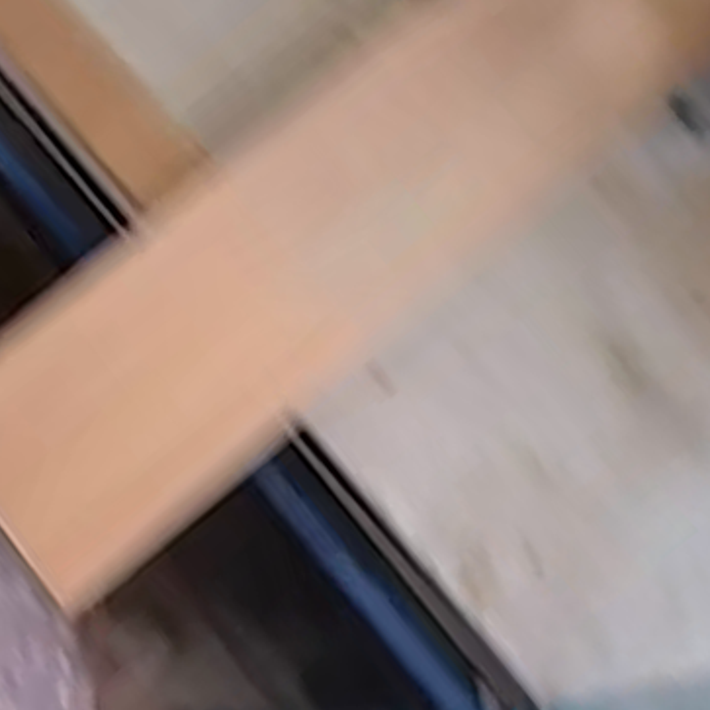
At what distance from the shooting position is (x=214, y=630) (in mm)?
1288

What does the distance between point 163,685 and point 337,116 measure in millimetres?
904

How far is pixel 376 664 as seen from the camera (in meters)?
1.275

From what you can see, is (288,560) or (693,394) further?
(288,560)

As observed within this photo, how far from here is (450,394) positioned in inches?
21.06

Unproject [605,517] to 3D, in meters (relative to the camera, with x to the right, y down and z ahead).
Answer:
(0.106, 0.068, 0.534)

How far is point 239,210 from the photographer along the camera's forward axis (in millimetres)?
515

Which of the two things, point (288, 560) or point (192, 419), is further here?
point (288, 560)

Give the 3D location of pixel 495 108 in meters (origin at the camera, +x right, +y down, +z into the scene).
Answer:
(0.063, -0.111, 0.532)

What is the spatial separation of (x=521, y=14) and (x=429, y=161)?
7.9cm

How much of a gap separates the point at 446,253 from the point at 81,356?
167 millimetres

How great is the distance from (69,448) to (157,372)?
0.159 ft

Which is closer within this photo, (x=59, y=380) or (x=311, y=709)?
(x=59, y=380)

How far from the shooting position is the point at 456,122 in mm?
532

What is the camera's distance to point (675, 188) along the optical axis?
1.772ft

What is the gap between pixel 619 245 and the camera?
1.764 ft

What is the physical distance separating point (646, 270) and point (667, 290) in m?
0.012

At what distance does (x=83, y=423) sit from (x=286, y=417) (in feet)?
0.284

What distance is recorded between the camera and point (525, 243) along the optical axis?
0.536 metres

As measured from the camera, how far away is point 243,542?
1281 mm

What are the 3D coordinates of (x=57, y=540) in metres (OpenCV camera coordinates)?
(-0.124, 0.077, 0.503)
